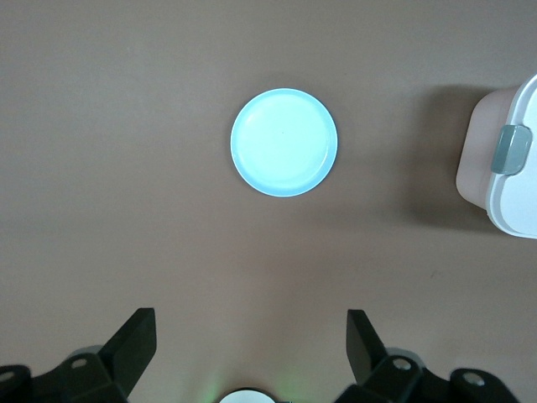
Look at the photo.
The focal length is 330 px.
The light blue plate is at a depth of 57cm.
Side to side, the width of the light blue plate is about 18cm.
